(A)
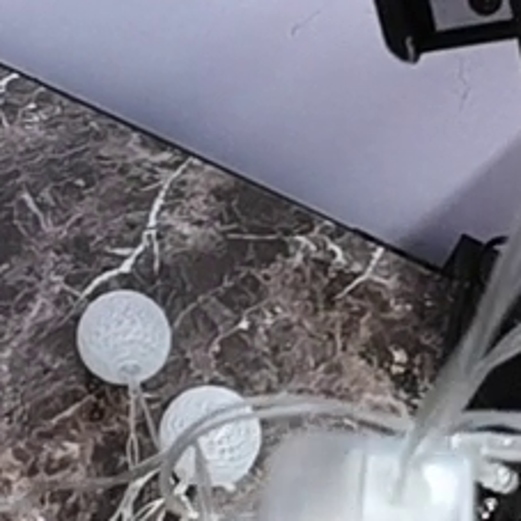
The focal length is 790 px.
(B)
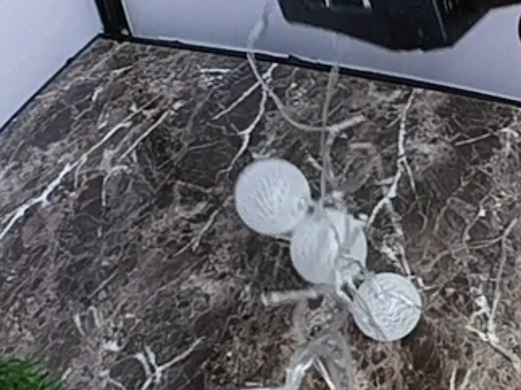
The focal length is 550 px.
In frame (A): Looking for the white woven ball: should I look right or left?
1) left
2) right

1) left

